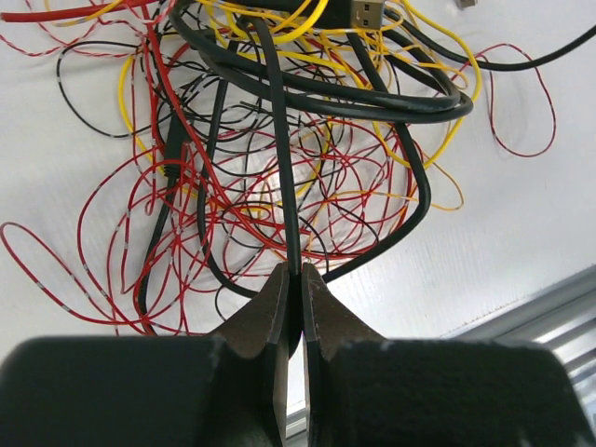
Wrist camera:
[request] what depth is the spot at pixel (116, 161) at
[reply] The camera is 22.9 cm from the spot at pixel (116, 161).
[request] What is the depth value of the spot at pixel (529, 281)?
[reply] 30.8 cm, roughly.
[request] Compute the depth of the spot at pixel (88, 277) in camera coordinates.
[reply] Close to 23.3 cm.
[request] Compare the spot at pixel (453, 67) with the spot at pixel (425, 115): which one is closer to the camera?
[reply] Pretty sure it's the spot at pixel (425, 115).
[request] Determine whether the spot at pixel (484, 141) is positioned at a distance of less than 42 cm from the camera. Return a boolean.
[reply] true
